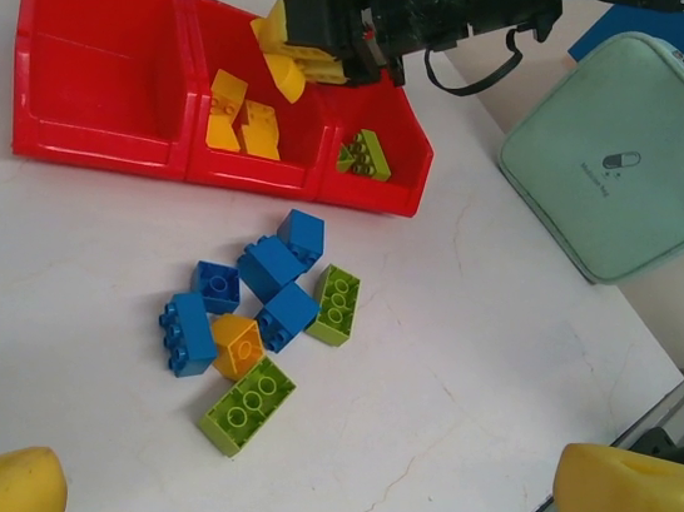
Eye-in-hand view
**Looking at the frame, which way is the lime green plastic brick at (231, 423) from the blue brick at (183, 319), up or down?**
down

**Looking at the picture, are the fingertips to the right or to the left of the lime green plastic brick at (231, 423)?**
right

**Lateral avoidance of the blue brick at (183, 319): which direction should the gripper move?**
right

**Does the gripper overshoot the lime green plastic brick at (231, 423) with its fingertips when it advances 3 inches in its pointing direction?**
nope

